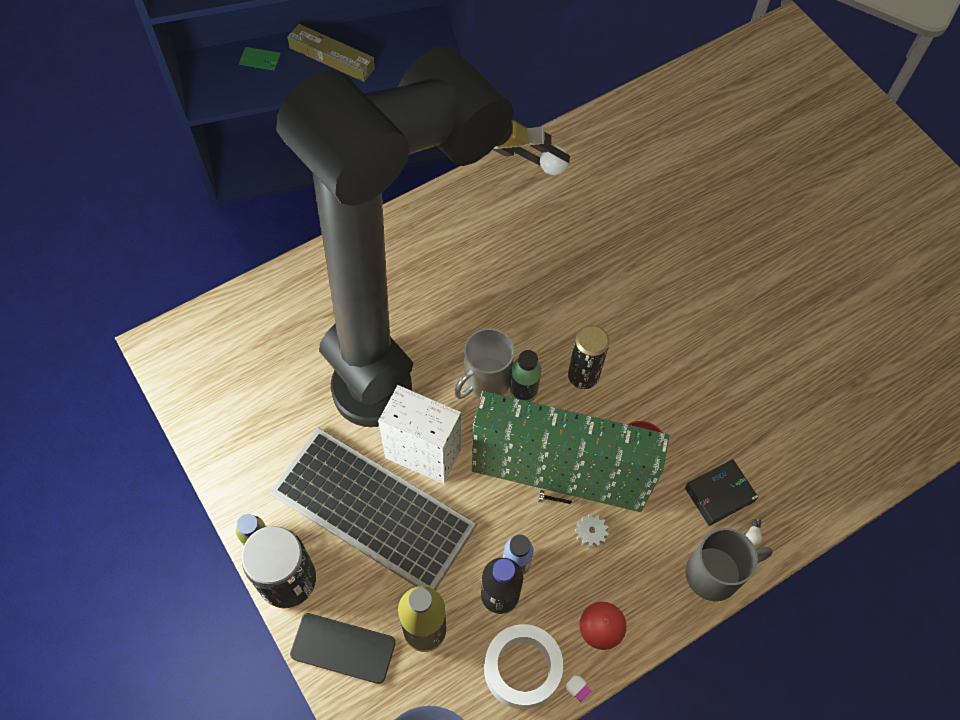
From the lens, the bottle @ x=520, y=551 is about 1.5 metres away.
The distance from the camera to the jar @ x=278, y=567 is 1.4 metres.
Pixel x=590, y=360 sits 1.6 metres from the camera.
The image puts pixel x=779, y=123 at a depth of 1.9 metres.
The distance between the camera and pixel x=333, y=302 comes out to 1.4 metres.
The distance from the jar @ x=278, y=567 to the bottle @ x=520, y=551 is 0.3 metres.
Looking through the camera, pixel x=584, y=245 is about 1.8 metres away.
